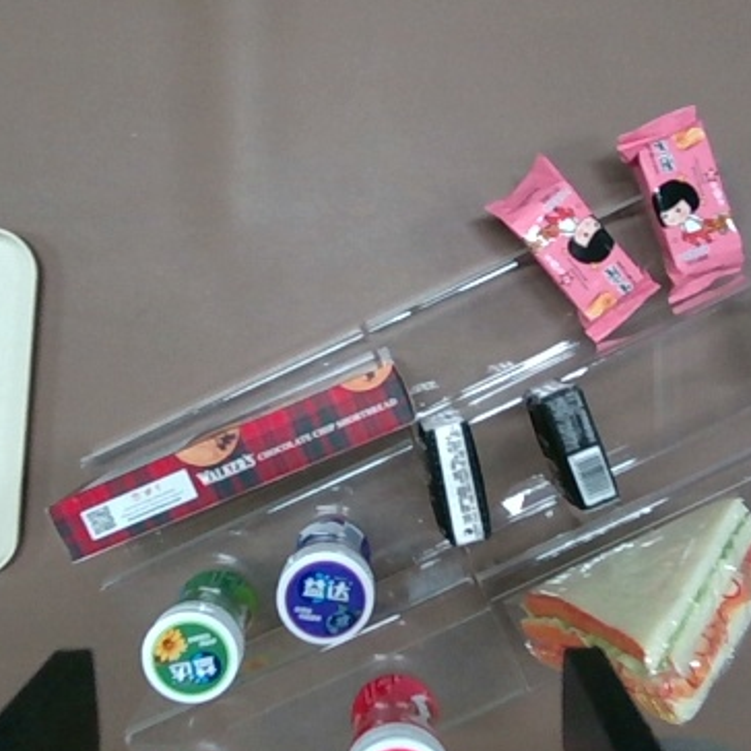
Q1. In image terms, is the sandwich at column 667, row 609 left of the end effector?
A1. No

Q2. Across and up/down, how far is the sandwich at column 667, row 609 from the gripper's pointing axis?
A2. Right: 14.3 centimetres and down: 8.3 centimetres

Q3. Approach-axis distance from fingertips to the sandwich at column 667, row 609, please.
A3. 21.6 centimetres

